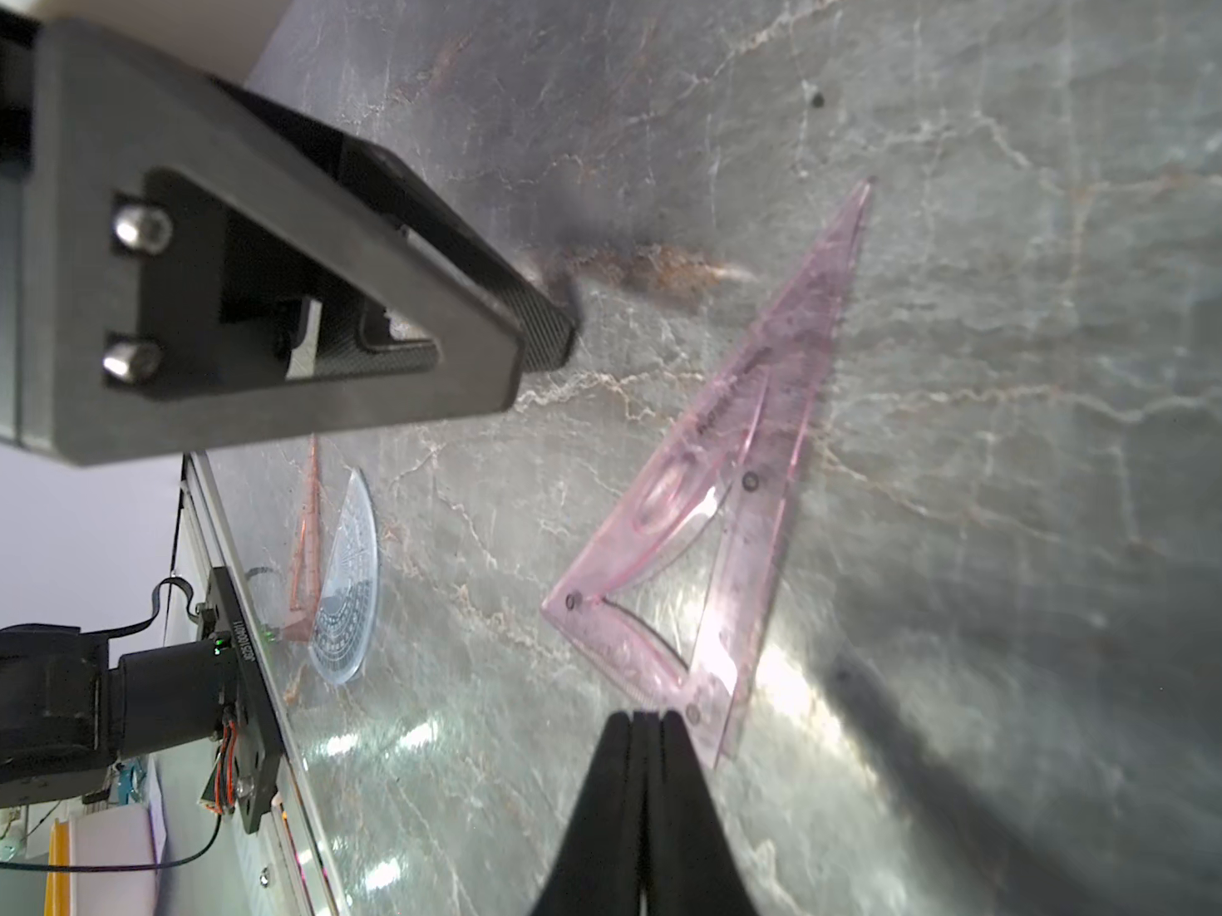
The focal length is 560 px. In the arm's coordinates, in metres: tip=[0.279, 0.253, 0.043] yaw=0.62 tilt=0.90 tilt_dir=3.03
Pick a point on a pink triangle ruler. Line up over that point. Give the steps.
Pink triangle ruler: pixel (716, 482)
Going straight down, the gripper lands at: (752, 694)
Error right in the picture ~ -0.009 m
Error up in the picture ~ 0.042 m
Picture right, in the arm's axes = (cos(yaw), sin(yaw)) = (cos(0.62), sin(0.62)) = (0.814, 0.581)
Picture up, in the arm's axes = (-sin(yaw), cos(yaw)) = (-0.581, 0.814)
Move = error right * picture right + error up * picture up = -0.009 * (0.814, 0.581) + 0.042 * (-0.581, 0.814) = (-0.032, 0.029) m
New position = tip + move = (0.279, 0.253) + (-0.032, 0.029) = (0.247, 0.282) m
Length of the move = sqrt((-0.032)**2 + 0.029**2) = 0.043 m
Lined up to begin with (within 0.02 m)? 0.043 >= 0.02, so no
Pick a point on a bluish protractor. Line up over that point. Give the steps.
Bluish protractor: pixel (350, 603)
Going straight down, the gripper lands at: (752, 694)
Error right in the picture ~ -0.224 m
Error up in the picture ~ -0.014 m (as if seen from straight overhead; perspective puts the point's pixel above the landing spot)
Picture right, in the arm's axes = (cos(yaw), sin(yaw)) = (cos(0.62), sin(0.62)) = (0.814, 0.581)
Picture up, in the arm's axes = (-sin(yaw), cos(yaw)) = (-0.581, 0.814)
Move = error right * picture right + error up * picture up = -0.224 * (0.814, 0.581) + (-0.014) * (-0.581, 0.814) = (-0.174, -0.142) m
New position = tip + move = (0.279, 0.253) + (-0.174, -0.142) = (0.105, 0.111) m
Length of the move = sqrt((-0.174)**2 + (-0.142)**2) = 0.225 m
Lined up to begin with (within 0.02 m)? 0.225 >= 0.02, so no
